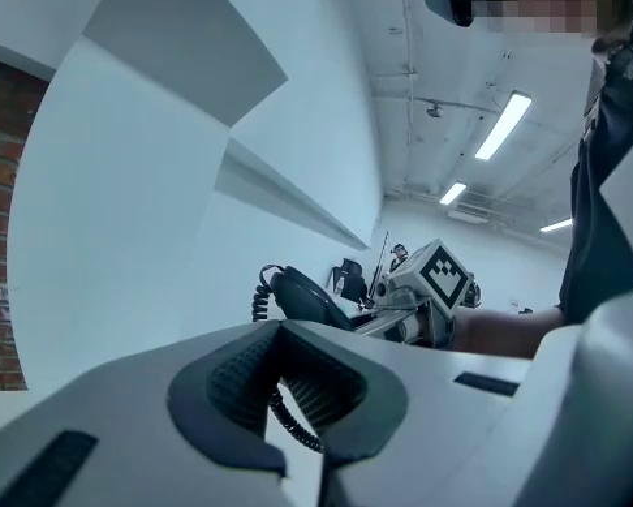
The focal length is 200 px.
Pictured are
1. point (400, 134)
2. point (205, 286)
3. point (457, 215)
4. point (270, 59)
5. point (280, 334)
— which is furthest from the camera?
point (457, 215)

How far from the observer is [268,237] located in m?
0.868

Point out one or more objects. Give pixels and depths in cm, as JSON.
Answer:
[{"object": "handset", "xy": [306, 299], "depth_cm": 18.3}]

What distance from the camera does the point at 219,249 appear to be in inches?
24.46

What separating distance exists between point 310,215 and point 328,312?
3.399 feet

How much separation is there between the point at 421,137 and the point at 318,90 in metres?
2.097

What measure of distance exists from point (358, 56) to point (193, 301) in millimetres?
1870

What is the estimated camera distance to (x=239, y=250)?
2.347ft

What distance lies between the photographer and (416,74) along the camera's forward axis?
1263mm

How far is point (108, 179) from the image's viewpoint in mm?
177

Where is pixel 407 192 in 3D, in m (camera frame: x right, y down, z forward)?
(1.791, -1.138, 3.650)

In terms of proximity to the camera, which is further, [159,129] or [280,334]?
[159,129]

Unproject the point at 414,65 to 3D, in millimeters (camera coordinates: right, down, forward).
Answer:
(934, -1536, 1196)

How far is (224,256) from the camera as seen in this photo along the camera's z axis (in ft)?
2.147

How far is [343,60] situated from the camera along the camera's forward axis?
2.741ft

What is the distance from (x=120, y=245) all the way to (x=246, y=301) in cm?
66.9

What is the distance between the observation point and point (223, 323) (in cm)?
75.1

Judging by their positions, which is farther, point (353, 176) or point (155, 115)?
point (353, 176)
